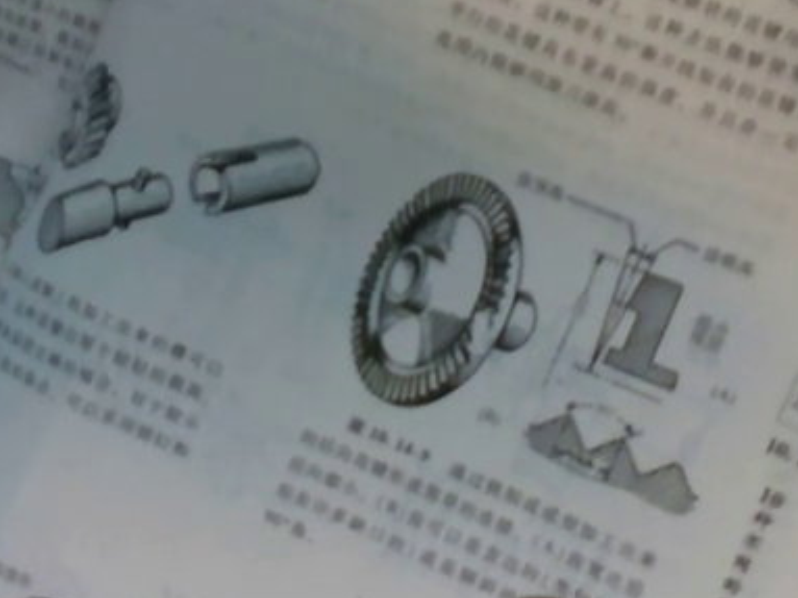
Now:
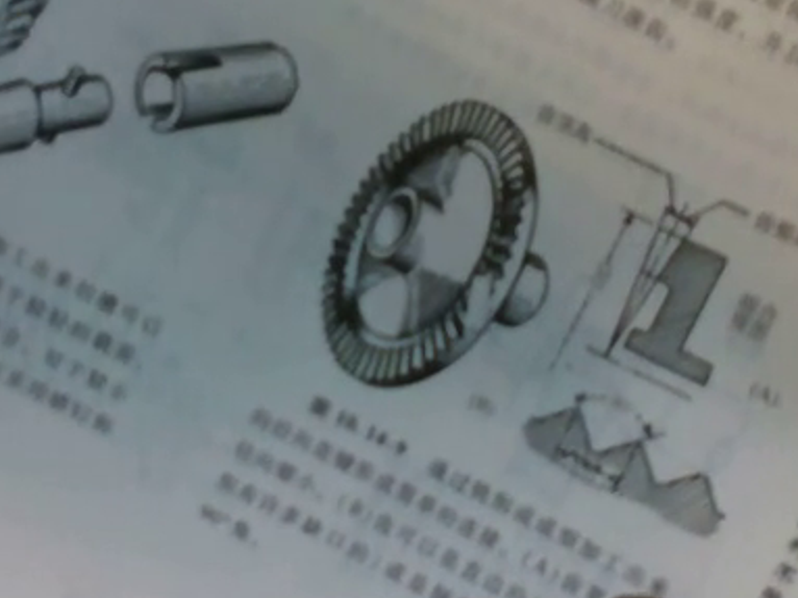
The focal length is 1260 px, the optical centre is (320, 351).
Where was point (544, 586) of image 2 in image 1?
[553, 563]
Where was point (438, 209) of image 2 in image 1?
[441, 260]
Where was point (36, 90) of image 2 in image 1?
[112, 188]
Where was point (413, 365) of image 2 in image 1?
[430, 387]
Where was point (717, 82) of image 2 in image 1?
[664, 143]
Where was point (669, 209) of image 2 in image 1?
[632, 249]
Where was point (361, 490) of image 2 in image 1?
[395, 492]
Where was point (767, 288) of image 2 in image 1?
[719, 308]
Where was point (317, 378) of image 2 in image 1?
[352, 402]
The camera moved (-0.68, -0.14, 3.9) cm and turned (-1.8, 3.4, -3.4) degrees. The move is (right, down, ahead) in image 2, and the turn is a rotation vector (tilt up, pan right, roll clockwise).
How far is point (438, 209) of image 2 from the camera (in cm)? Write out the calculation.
Match in image 1: (441, 260)
Lens distortion: small
Corrected for the turn = (441, 260) rotated by (1.8, -3.4, 3.4) degrees = (372, 226)
Disparity in x = 372 - 438 = -66 px
Pixels from centre = 372 - 320 = 52 px
Depth = (focal length * move right - pixels from centre * move ahead) / disparity = (1260 * (-0.68) - 52 * 3.9) / (-66) = (-856.8 - 202.8) / (-66) = -1059.6 / (-66) = 16.1 cm
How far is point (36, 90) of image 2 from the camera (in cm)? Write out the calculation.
Match in image 1: (112, 188)
Lens distortion: small
Corrected for the turn = (112, 188) rotated by (1.8, -3.4, 3.4) degrees = (45, 131)
Disparity in y = 131 - 90 = 41 px
Pixels from centre = 131 - 351 = -220 px
Depth = (focal length * move down - pixels from centre * move ahead) / disparity = (1260 * (-0.14) - (-220) * 3.9) / 41 = (-176.4 - (-858)) / 41 = 681.6 / 41 = 16.6 cm
